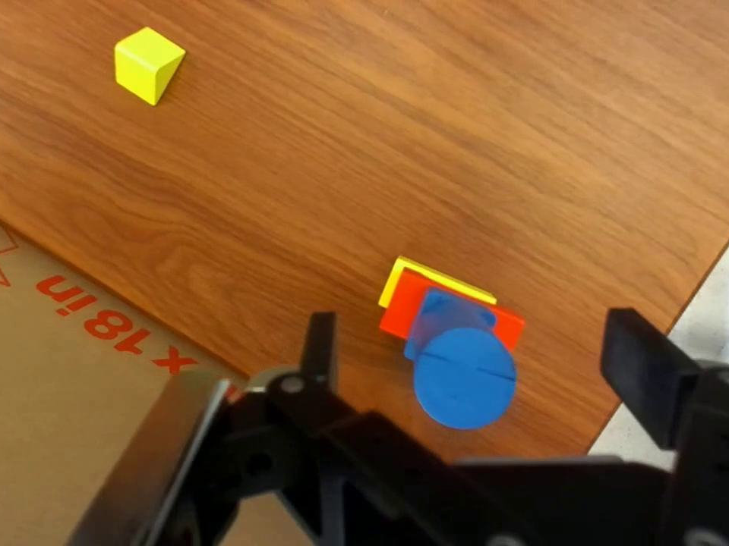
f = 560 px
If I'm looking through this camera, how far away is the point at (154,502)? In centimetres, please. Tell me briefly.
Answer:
8.4 cm or so.
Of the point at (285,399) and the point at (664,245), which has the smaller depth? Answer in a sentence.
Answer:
It's the point at (285,399).
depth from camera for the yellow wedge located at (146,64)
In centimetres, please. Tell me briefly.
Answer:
About 32.7 cm from the camera.
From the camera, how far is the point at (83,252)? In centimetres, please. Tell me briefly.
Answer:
36.2 cm or so.
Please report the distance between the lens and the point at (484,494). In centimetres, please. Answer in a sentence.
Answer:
I'd say 7.7 cm.
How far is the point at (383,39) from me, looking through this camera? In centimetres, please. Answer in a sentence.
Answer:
It's about 33.1 cm away.
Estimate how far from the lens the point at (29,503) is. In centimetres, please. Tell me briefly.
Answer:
Looks like 24.2 cm.
